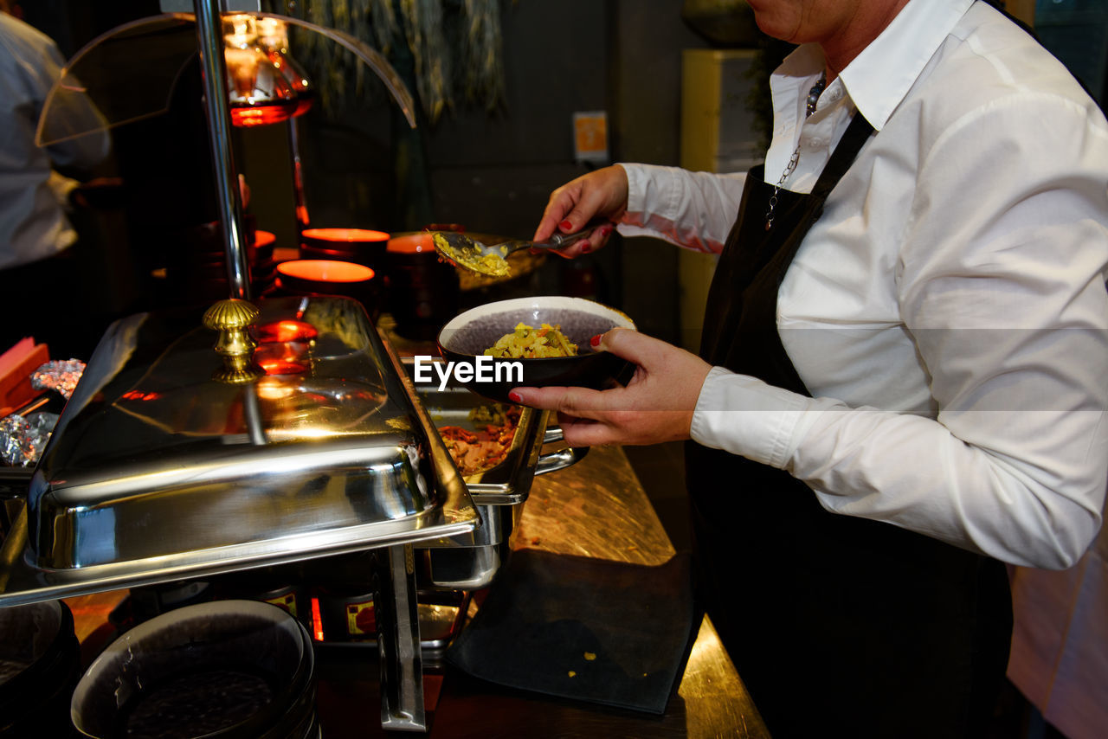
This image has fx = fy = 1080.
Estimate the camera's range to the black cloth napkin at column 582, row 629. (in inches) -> The black cloth napkin at column 582, row 629 sits about 36.8 in away.
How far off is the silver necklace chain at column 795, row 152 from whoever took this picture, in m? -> Somewhere near 1.007 m.
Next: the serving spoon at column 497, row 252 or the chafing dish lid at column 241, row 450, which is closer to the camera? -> The chafing dish lid is closer to the camera.
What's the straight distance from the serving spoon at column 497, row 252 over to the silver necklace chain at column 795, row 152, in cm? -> It's about 32.6 cm.
